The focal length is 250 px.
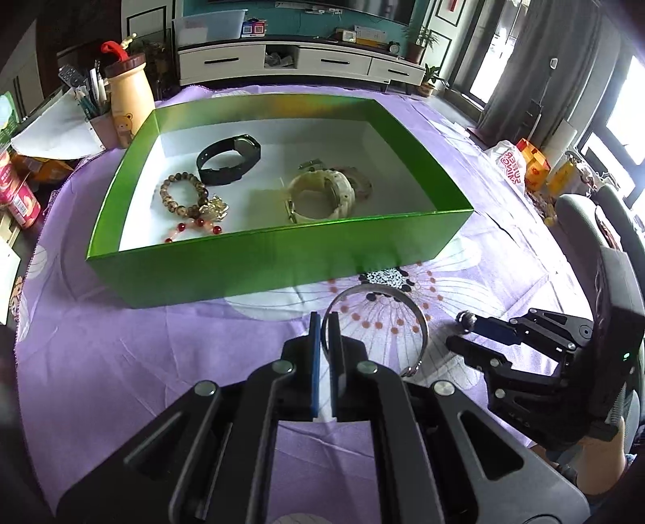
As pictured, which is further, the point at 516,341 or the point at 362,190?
the point at 362,190

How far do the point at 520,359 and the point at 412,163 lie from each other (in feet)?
0.79

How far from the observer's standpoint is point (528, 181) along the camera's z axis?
1.04m

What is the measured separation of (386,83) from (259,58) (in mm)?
1091

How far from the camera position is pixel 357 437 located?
13.4cm

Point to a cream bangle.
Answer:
(323, 196)

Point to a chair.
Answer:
(579, 218)

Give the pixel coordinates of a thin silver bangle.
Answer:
(375, 287)

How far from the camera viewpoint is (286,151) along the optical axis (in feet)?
0.94

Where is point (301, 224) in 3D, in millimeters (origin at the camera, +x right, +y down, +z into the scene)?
(-11, -16, 130)

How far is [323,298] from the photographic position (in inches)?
7.44

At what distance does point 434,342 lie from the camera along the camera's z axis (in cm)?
18.3

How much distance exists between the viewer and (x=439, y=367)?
171 mm

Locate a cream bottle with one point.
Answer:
(129, 105)

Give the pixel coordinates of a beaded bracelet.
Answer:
(184, 200)

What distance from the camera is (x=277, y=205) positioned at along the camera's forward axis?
0.23 meters

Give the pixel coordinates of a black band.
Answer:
(230, 159)

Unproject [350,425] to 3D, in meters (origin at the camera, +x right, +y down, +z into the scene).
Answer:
(0.019, 0.115, 0.139)

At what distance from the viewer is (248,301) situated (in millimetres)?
177

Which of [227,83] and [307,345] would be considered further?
[227,83]

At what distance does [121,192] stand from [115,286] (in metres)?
0.08

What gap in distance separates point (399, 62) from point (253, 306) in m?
2.29

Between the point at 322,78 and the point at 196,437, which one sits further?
the point at 322,78
